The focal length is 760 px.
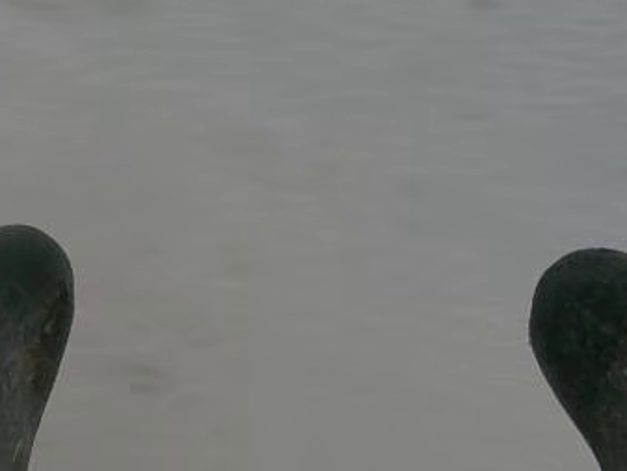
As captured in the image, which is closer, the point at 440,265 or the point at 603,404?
the point at 603,404

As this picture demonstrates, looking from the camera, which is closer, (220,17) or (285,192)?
(220,17)

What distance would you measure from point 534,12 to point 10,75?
0.159 m

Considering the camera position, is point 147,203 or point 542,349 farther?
point 147,203

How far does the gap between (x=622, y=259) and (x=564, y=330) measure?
0.037ft

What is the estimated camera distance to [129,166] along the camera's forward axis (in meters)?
0.241

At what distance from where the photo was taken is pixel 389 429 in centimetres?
27.0

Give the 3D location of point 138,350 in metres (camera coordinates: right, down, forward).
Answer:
(-0.065, 0.042, 0.275)

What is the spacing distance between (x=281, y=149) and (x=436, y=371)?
91 millimetres

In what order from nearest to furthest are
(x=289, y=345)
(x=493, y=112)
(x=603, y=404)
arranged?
(x=603, y=404), (x=493, y=112), (x=289, y=345)

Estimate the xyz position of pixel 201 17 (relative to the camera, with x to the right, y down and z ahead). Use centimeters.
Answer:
(-3.2, -6.3, 21.5)

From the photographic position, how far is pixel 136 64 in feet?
0.736

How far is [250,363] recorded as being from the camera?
0.881 ft

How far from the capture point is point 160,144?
235 millimetres

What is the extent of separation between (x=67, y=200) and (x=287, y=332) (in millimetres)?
87

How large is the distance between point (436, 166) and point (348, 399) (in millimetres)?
93

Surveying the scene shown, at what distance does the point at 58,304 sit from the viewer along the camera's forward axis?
95 mm

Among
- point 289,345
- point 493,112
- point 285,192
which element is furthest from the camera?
point 289,345

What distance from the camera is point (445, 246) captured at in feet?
0.768

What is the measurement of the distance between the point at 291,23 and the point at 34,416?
0.149 metres

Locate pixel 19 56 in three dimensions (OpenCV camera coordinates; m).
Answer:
(-0.093, -0.057, 0.230)

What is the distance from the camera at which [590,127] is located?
0.691ft

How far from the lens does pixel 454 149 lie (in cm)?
22.0
